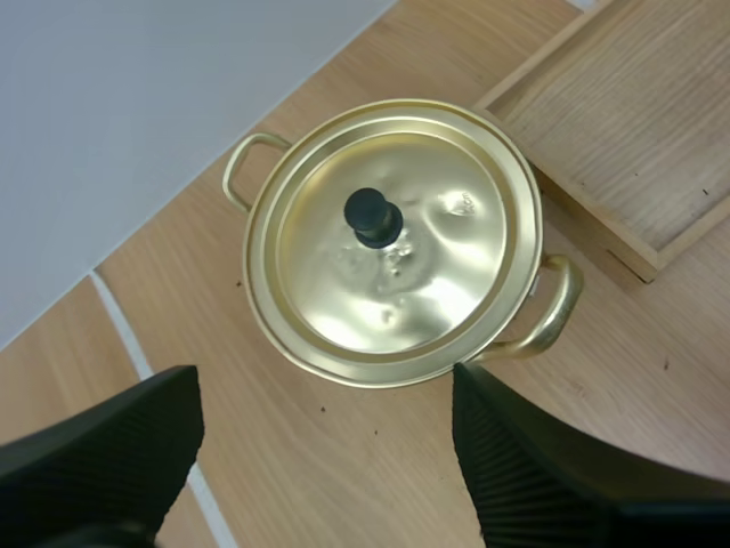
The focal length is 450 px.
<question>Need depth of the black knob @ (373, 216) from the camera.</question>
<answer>0.220 m</answer>
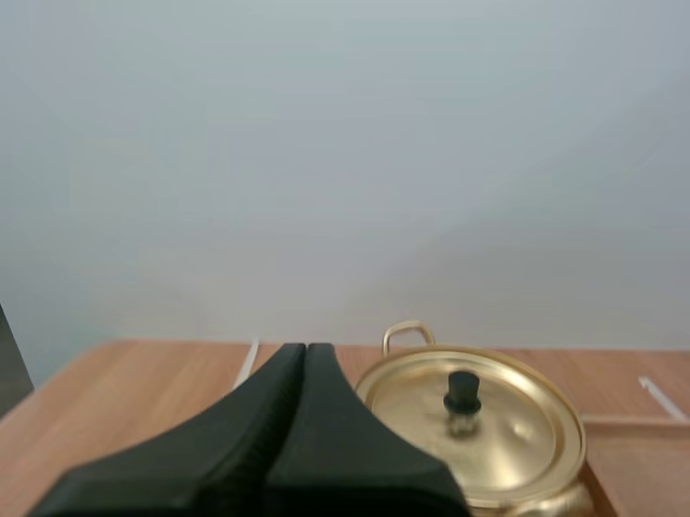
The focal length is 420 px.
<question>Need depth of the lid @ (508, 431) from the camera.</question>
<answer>0.294 m</answer>
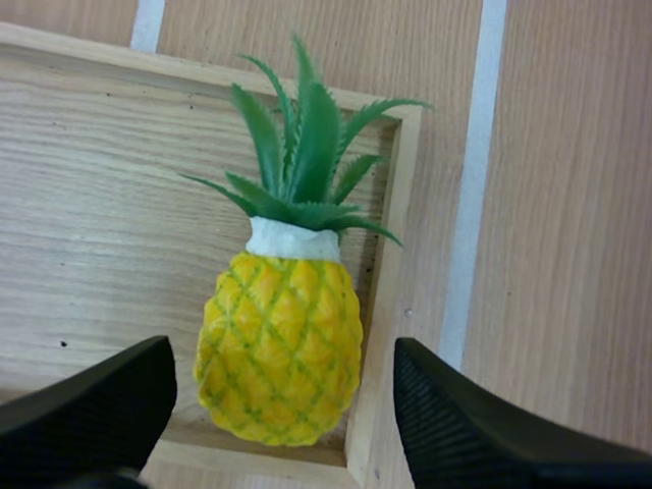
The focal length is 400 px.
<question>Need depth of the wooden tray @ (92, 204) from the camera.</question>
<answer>0.170 m</answer>
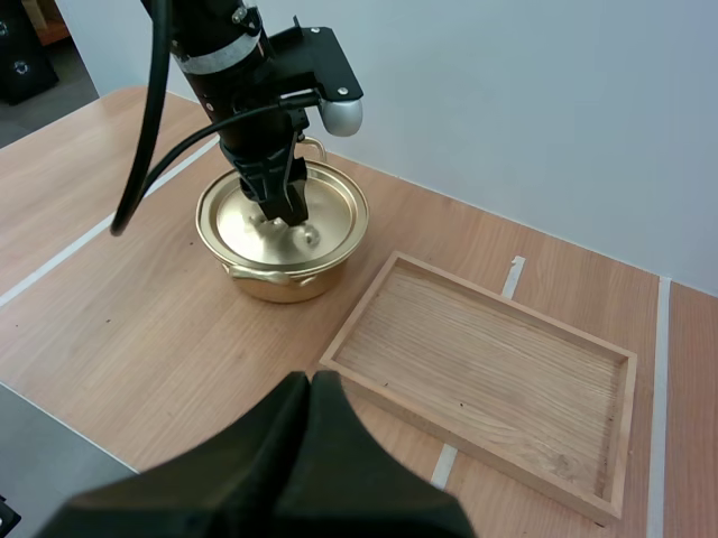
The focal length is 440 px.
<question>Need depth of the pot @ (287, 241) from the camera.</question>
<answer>0.408 m</answer>
